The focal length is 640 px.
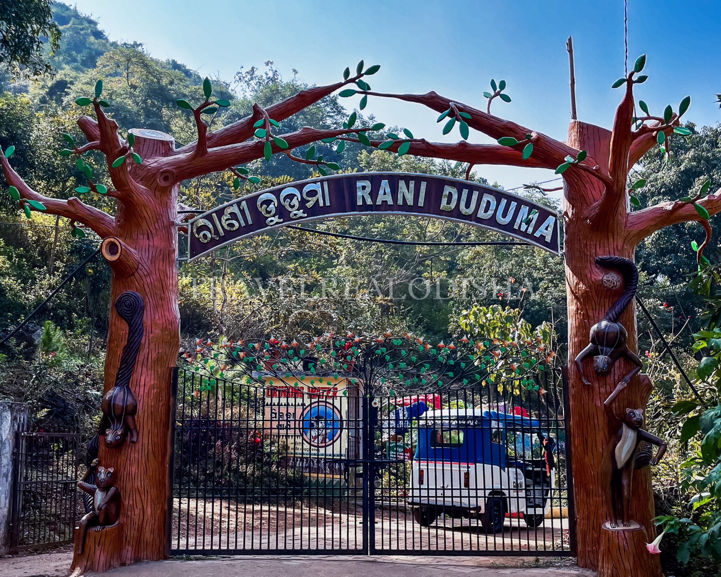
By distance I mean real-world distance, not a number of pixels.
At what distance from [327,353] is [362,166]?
1862 centimetres

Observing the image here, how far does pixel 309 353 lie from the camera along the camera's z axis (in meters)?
10.5

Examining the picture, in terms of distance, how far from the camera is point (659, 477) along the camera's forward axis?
7250 millimetres

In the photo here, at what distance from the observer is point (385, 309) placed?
2148 cm

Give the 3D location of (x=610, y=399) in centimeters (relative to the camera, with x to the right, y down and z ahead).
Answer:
(225, 99, 572)

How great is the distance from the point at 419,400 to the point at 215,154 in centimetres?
352

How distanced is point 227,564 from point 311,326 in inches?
430

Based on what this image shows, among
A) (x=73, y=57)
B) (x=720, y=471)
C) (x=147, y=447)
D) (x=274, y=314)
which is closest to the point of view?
(x=720, y=471)

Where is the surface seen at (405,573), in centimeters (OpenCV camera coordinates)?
(39, 251, 561)

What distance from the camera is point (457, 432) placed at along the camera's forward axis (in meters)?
6.36

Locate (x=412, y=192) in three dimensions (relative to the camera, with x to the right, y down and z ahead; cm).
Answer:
(55, -102, 679)

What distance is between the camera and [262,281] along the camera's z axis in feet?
77.8

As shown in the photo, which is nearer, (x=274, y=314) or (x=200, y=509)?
(x=200, y=509)

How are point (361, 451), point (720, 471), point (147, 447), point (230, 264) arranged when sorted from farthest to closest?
point (230, 264) > point (361, 451) > point (147, 447) > point (720, 471)

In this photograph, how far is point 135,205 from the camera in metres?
6.45

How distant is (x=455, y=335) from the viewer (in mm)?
14805

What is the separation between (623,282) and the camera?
6.02 meters

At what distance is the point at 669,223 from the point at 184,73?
5245cm

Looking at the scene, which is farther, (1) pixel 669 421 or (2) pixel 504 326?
(2) pixel 504 326

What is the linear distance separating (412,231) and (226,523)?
13.4 meters

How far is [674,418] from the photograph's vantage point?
300 inches

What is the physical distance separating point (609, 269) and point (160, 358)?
176 inches

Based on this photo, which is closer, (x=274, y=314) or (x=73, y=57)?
(x=274, y=314)
